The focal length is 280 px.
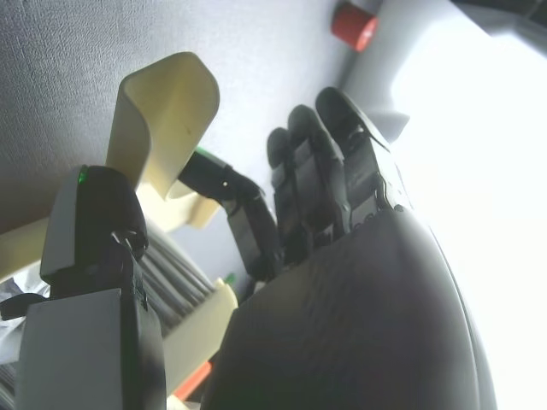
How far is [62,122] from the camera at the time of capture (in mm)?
124

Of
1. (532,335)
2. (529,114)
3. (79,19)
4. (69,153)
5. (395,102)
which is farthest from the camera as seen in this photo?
(532,335)

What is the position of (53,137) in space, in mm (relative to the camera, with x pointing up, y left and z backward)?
(36, 108, -125)

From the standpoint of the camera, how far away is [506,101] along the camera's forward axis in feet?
0.871

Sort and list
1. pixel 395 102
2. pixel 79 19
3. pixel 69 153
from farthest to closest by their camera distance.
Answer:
pixel 395 102, pixel 69 153, pixel 79 19

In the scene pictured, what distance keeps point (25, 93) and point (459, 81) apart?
33.4 cm

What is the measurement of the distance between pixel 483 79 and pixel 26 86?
0.337 m

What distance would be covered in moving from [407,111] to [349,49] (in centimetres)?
9.6

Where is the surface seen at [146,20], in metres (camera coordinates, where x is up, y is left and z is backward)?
(0.089, 0.066, -0.125)

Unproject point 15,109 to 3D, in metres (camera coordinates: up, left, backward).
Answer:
(0.043, 0.108, -0.107)

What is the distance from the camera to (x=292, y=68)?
0.248 m

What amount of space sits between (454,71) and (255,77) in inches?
7.98

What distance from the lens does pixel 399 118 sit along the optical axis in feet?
1.117

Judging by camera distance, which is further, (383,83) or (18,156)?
(383,83)

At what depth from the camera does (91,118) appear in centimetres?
13.4

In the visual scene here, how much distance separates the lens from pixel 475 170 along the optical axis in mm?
328

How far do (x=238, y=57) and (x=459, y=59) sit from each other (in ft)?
0.719

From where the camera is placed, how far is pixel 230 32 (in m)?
0.168

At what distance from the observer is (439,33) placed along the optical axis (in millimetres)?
268

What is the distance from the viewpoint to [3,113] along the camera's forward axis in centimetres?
10.4

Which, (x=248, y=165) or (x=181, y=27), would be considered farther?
(x=248, y=165)

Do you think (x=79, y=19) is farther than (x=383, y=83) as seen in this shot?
No
